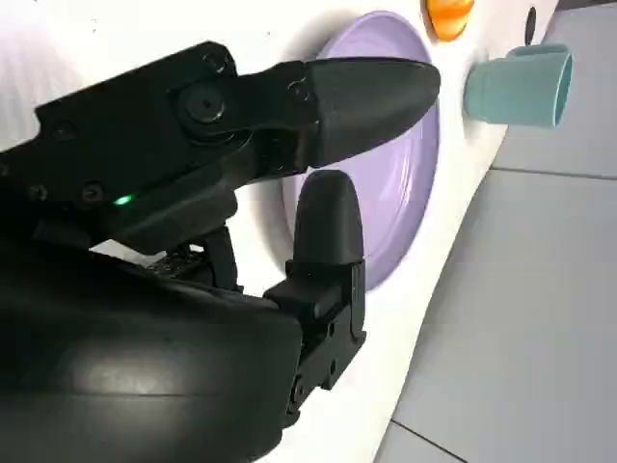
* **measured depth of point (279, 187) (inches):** 9.2
